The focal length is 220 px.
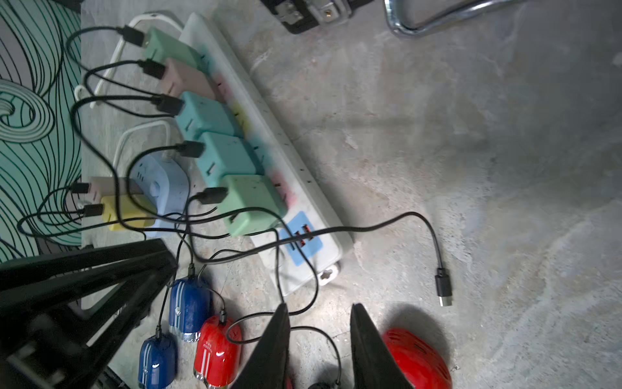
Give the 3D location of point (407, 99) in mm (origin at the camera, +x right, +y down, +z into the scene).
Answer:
(72, -69, 175)

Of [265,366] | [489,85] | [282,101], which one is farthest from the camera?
[282,101]

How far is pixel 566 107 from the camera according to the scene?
0.439 feet

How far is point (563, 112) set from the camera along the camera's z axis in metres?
0.13

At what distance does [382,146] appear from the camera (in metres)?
0.18

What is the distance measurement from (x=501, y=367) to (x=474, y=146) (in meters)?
0.14

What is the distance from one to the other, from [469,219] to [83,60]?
0.76 m

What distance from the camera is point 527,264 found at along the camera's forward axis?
0.14 metres

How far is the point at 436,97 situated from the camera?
166mm

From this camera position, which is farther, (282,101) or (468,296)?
(282,101)

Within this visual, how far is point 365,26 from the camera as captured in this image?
0.19 meters

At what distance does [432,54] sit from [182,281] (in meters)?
0.35

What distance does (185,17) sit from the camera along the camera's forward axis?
0.994 feet

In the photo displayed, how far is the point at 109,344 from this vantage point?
0.13 m

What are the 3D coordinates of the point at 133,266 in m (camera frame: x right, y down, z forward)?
(-0.116, 0.044, 0.138)

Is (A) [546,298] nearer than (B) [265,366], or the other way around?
(B) [265,366]

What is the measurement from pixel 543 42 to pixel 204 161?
0.808 ft

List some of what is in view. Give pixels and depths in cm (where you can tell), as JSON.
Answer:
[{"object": "white power strip", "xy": [302, 161], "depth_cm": 21.9}, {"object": "loose cable", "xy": [434, 242]}]
